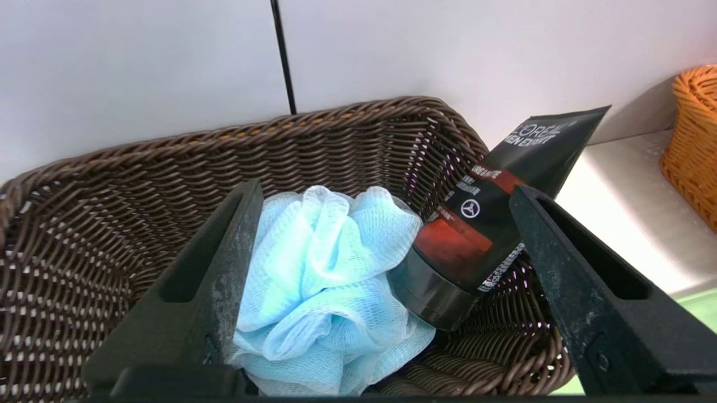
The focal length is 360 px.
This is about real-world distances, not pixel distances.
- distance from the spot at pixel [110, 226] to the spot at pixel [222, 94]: 13.2 cm
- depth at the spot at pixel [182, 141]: 23.5 cm
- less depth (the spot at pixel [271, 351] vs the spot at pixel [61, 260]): the spot at pixel [271, 351]
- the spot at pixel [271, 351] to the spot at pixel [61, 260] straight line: 16.4 cm
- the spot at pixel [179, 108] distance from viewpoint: 22.5 cm
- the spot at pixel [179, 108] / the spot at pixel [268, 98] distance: 5.5 cm
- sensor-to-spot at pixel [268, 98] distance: 23.9 cm
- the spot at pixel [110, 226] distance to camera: 26.1 cm
